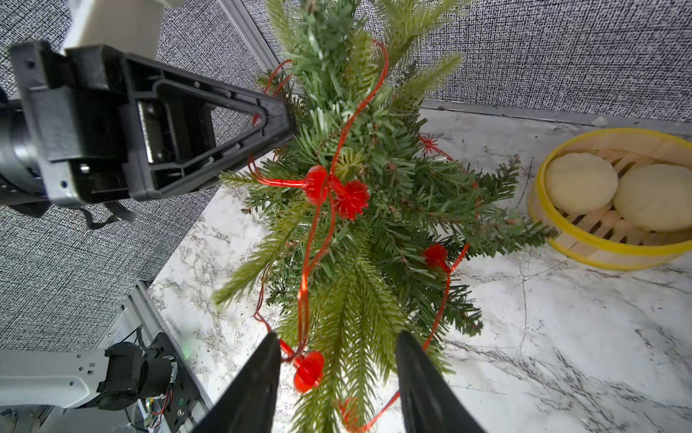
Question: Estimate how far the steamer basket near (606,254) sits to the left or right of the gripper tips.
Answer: right: 0.316m

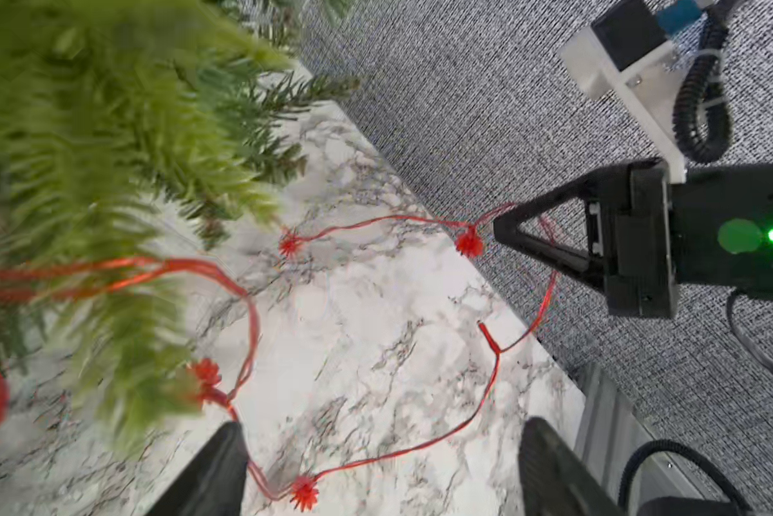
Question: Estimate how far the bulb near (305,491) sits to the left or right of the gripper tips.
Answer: left: 0.047m

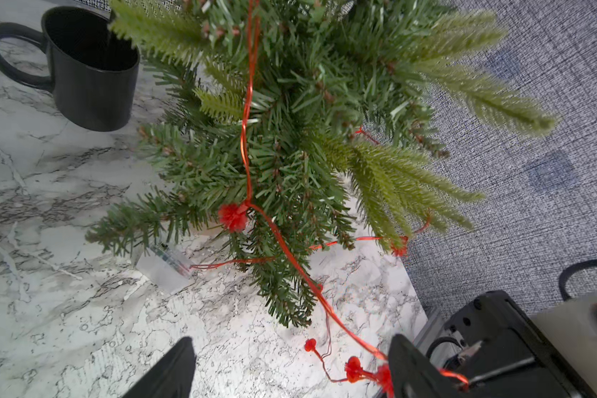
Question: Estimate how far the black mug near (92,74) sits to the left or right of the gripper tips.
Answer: left: 0.198m

